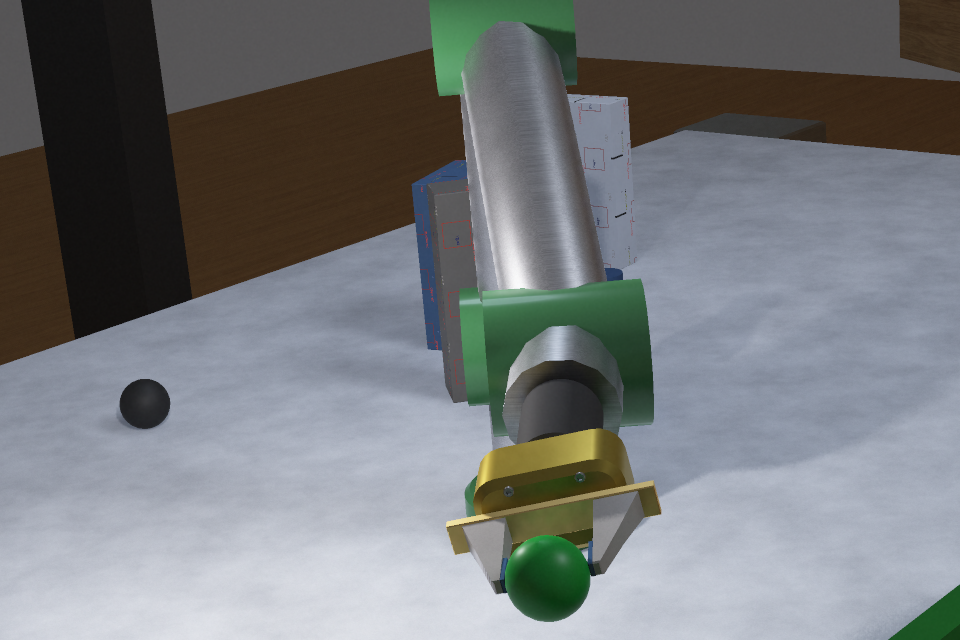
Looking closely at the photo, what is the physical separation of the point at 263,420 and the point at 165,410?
0.273ft

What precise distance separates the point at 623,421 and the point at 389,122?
5.484 m

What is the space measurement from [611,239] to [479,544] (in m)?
1.081

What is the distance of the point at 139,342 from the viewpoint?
5.837 ft

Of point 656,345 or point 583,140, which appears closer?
point 656,345

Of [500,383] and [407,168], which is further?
[407,168]

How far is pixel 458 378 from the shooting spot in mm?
1531

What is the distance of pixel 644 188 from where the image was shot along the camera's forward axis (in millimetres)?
2209

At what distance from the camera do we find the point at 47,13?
2853 millimetres

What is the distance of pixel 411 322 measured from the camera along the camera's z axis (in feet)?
5.797

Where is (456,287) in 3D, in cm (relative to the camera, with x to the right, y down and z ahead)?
(-2.0, -2.7, 150.8)

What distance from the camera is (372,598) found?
3.916 ft

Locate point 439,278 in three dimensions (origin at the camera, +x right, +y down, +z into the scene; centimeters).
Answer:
(-3.4, -3.5, 151.9)

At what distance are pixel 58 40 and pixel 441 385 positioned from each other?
4.939 feet

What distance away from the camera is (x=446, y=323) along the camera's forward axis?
1.516 m

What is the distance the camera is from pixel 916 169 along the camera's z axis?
218.6 centimetres

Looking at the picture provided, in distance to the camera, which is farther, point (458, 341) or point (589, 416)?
point (458, 341)
